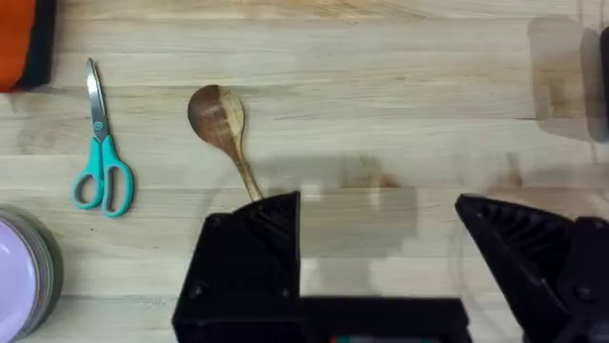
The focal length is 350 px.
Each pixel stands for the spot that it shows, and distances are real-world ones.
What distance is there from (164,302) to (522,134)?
1.705ft

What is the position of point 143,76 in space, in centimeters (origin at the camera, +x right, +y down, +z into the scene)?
(-21.3, -13.2, 46.5)

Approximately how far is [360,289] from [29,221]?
1.447 ft

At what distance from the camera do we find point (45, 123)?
0.46 metres

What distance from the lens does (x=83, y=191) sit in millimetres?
456

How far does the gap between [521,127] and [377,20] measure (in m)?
0.24

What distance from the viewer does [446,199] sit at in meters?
0.46

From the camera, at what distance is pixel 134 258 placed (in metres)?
0.45

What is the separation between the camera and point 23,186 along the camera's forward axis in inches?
18.01

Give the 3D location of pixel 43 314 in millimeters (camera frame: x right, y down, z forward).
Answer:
(-321, 173, 430)

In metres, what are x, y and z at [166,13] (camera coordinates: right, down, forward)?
(-0.183, -0.219, 0.470)

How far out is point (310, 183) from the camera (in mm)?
457

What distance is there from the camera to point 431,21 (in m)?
0.47

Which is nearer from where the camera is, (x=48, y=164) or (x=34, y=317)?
(x=34, y=317)

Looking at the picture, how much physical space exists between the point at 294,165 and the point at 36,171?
0.34 metres

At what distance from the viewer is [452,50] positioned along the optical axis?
1.530 feet

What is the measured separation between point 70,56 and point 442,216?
53.9cm

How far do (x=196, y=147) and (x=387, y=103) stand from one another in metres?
0.26

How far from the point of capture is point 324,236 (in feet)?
1.49

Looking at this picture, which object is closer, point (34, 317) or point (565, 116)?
point (34, 317)
